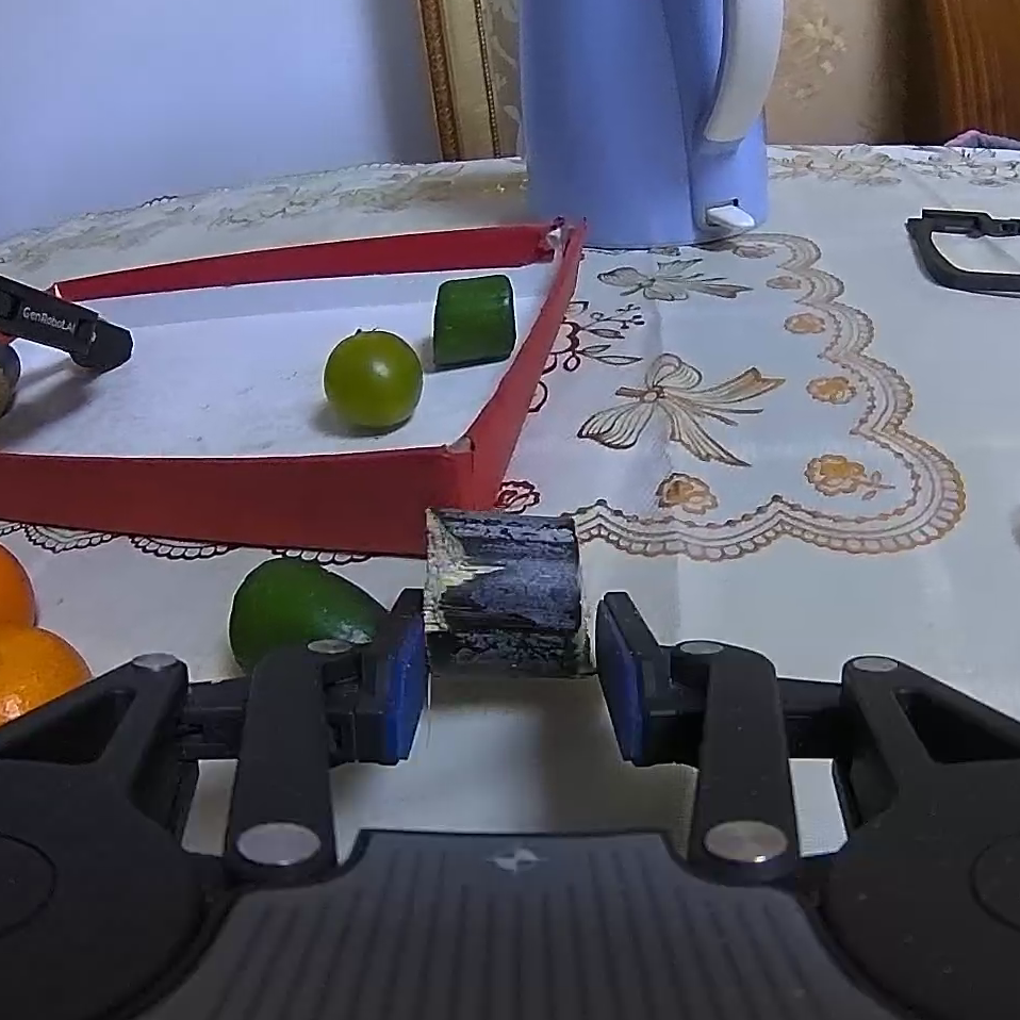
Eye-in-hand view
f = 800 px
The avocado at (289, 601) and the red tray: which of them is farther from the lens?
the red tray
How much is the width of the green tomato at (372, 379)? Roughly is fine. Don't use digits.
three centimetres
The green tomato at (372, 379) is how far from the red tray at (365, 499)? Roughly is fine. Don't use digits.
seven centimetres
